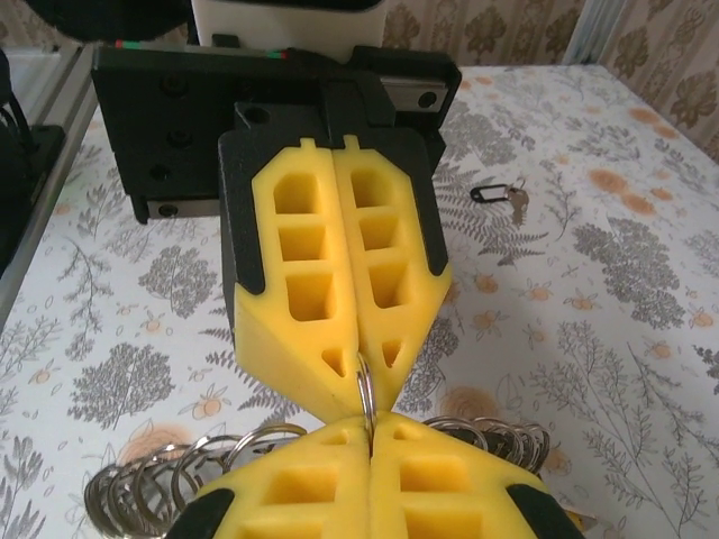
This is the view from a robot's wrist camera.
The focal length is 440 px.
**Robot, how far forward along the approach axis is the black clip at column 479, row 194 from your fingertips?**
35.6 centimetres

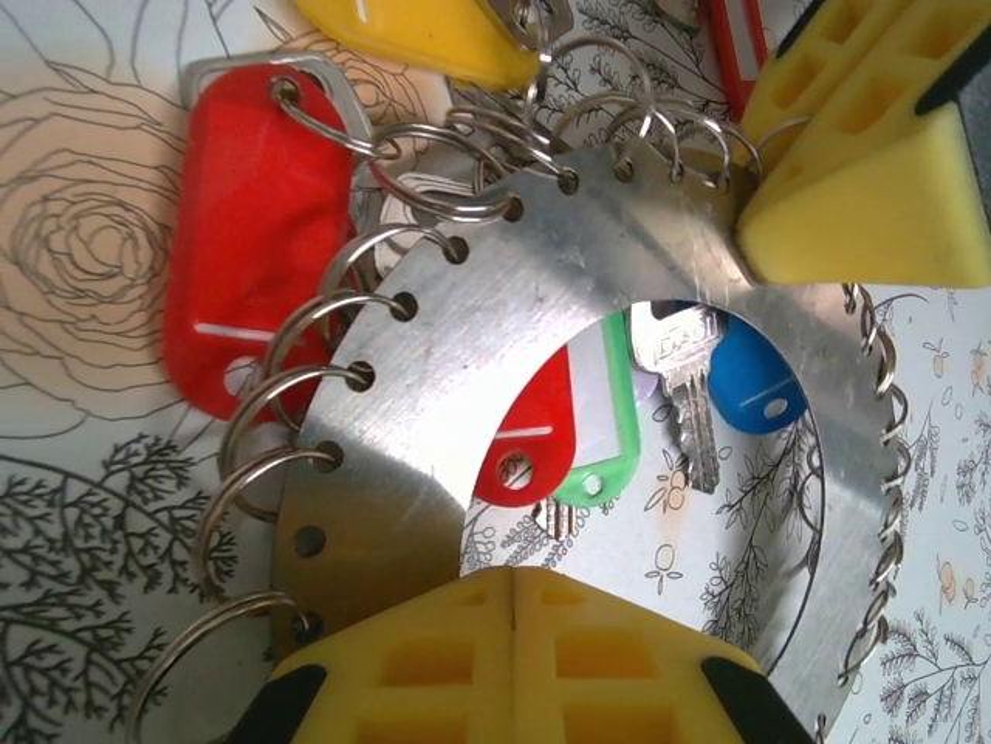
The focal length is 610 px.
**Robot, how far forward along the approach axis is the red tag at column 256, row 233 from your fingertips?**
1.1 centimetres

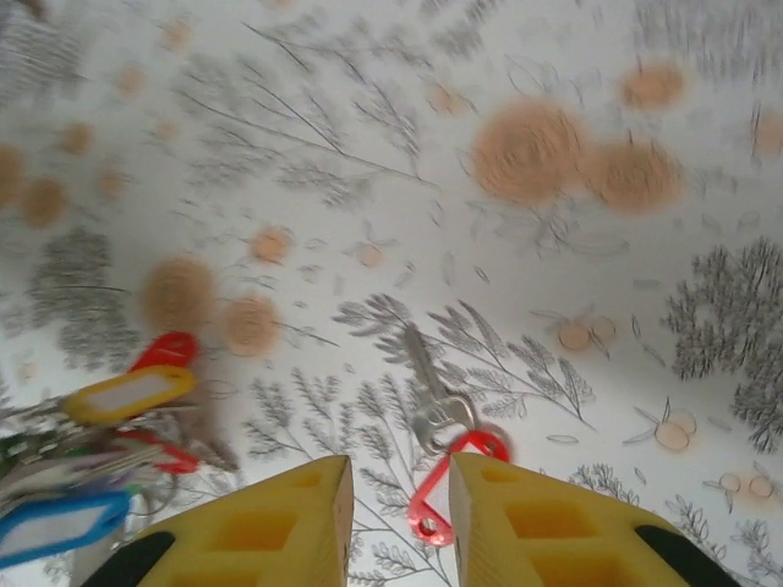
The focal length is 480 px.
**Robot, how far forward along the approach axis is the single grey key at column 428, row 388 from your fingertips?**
8.9 centimetres

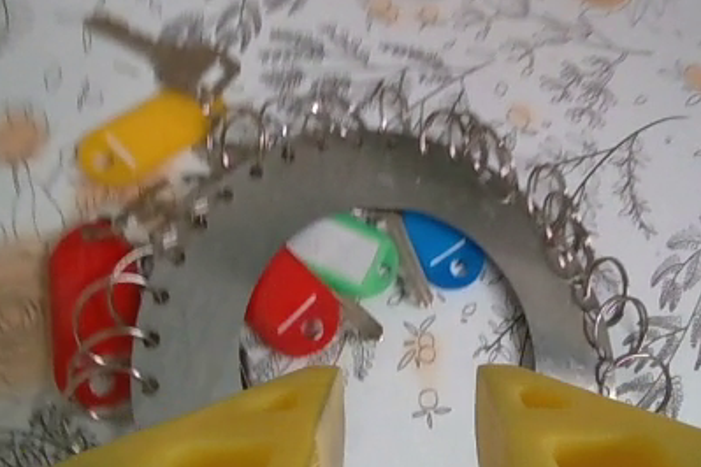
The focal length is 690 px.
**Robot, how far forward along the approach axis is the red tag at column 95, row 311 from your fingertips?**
7.1 centimetres

